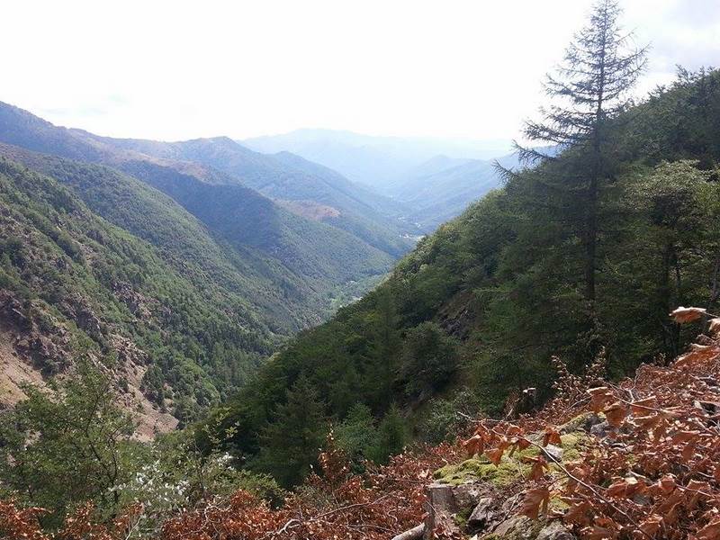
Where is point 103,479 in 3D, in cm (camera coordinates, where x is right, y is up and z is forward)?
(-820, -670, 1449)

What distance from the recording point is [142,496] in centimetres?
934

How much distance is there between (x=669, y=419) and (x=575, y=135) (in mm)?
11205

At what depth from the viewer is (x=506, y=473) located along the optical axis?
334cm

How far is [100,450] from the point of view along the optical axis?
1457 centimetres

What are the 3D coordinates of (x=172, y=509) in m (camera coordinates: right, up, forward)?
(-3.01, -3.85, 7.27)

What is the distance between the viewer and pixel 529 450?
3.60 m

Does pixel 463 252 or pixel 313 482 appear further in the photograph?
pixel 463 252

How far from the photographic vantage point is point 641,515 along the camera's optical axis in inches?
79.4

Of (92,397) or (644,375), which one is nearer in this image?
(644,375)

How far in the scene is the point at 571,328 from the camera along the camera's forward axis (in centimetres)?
1127

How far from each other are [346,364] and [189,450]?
62.8ft

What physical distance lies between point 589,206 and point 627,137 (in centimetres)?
197

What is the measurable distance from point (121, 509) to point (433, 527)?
6.81 meters

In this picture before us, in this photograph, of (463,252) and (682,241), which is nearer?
(682,241)

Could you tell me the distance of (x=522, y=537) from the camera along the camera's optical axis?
2.54 metres

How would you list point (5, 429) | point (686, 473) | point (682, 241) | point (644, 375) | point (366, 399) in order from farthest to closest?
point (366, 399) > point (5, 429) > point (682, 241) > point (644, 375) > point (686, 473)

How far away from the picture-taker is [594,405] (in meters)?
1.71

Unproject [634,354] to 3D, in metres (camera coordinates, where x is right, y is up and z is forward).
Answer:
(6.26, -1.92, 10.34)

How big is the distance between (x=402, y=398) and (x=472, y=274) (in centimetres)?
835

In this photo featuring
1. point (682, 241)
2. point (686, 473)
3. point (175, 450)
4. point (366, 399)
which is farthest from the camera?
point (366, 399)

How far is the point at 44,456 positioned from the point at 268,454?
11.8 metres

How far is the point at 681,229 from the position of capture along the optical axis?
1009 cm
